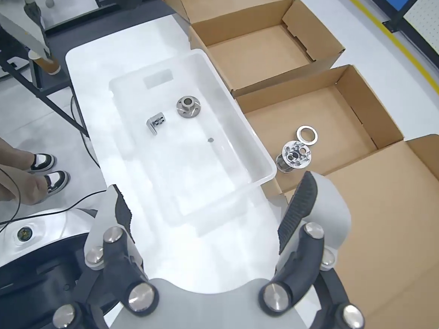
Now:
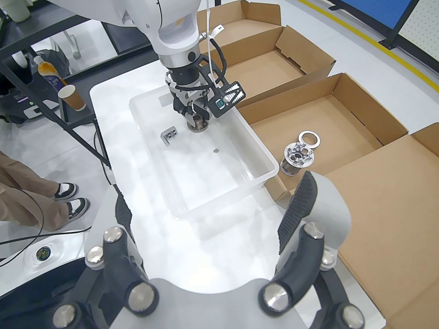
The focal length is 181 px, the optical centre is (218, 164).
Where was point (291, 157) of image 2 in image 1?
[288, 156]
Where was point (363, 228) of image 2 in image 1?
[350, 236]
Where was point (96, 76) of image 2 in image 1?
[73, 33]
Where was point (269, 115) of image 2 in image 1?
[268, 104]
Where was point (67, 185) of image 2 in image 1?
[43, 157]
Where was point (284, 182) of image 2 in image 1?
[278, 179]
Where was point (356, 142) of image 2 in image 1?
[351, 142]
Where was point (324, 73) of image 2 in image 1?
[331, 62]
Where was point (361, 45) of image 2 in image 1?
[365, 24]
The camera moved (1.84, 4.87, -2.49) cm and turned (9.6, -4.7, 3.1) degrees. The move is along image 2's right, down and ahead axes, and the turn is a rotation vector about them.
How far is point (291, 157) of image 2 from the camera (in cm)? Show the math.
Same point in image 1: (288, 156)
Lens distortion: small
Without the rotation = (288, 156) rotated by (-9.6, 4.7, -3.1) degrees = (306, 182)
Shift in y = 182 - 157 = 25 px
Pixels from centre = 182 - 164 = 18 px
Depth = (focal length * move down - pixels from centre * move ahead) / shift = (181 * 4.87 - 18 * (-2.49)) / 25 = (881.47 - (-44.82)) / 25 = 926.29 / 25 = 37.1 cm
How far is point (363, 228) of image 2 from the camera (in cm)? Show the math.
Same point in image 1: (350, 236)
Lens distortion: too large to triangulate
Depth by eye ≈ 25.9 cm
